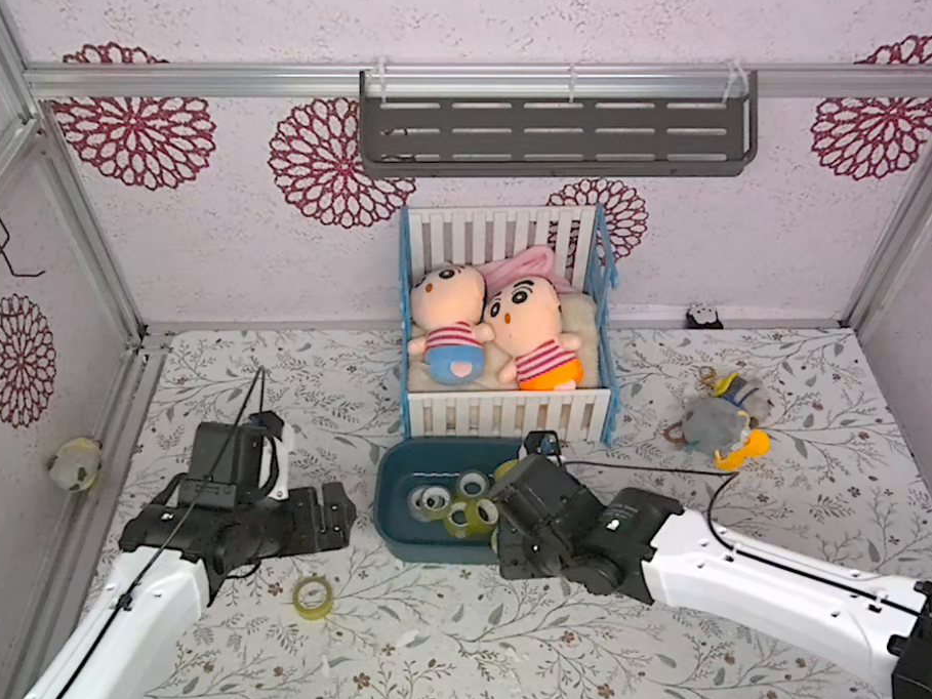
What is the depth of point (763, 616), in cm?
53.0
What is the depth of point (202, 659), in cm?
89.8
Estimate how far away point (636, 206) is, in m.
1.134
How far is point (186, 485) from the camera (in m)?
0.650
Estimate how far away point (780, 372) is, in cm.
118.6
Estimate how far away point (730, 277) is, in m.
1.228
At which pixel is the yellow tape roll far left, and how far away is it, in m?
(313, 598), 0.945 m
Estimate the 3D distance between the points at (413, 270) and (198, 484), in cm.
61.7
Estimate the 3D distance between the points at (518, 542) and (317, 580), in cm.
31.9
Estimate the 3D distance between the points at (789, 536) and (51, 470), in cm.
99.5
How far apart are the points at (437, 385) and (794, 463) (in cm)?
51.3
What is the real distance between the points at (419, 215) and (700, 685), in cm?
72.1
